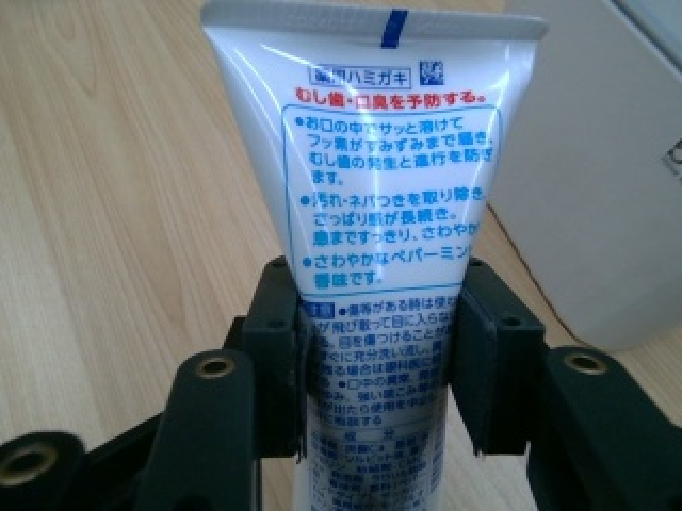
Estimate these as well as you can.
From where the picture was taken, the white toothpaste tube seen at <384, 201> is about 3 inches away.
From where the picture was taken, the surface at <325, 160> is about 3 inches away.
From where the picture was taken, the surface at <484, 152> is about 3 inches away.
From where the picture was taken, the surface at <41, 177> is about 9 inches away.
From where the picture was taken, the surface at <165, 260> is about 8 inches away.
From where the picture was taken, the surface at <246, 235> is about 8 inches away.
